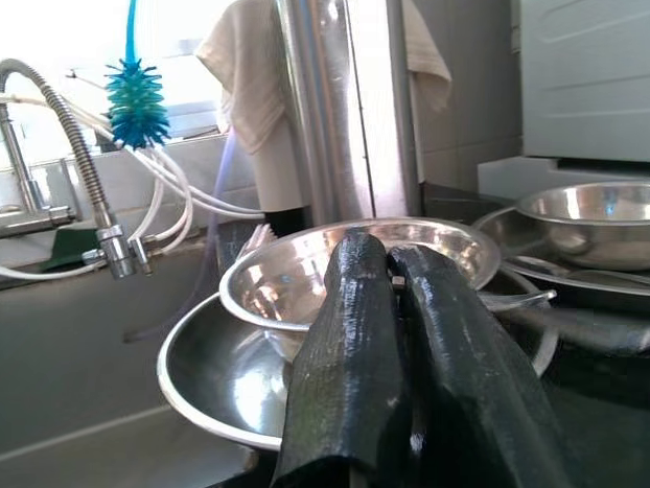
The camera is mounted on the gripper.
distance camera pixel (527, 78)
Use centimetres. Leave out the unit.
51.1

depth of pixel (8, 275) relative to pixel (241, 373), how much more
Use centimetres. Leave out the unit.
25.9

If I drew a straight line from pixel (241, 373) to pixel (527, 78), how long would it be? Use centimetres. Leave out the unit.
49.5

how much deeper in the frame is pixel (521, 44) than pixel (629, 250)
Use centimetres. Leave out the unit.
24.8

Given pixel (105, 162) and pixel (183, 388), return the one closer to the camera.
pixel (183, 388)

What distance separates pixel (105, 162) from pixel (183, 388)? Use centimetres. Leave out the unit.
45.5

Based on this photo, what's the distance between pixel (8, 275) and pixel (629, 250)? Use centimetres. Leave out the unit.
59.1

